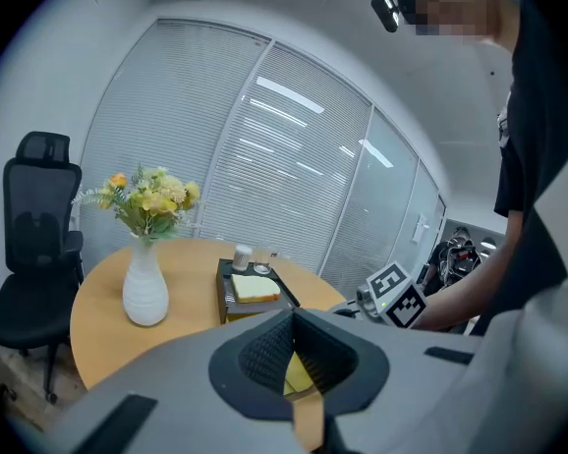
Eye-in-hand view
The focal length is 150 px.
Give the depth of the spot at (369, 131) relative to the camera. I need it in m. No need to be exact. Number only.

1.19

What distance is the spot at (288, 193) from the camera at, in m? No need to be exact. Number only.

1.10

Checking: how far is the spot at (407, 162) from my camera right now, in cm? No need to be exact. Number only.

148

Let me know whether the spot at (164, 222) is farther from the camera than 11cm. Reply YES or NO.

YES

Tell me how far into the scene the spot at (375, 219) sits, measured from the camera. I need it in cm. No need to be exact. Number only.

147

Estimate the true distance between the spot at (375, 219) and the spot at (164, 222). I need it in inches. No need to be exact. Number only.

69

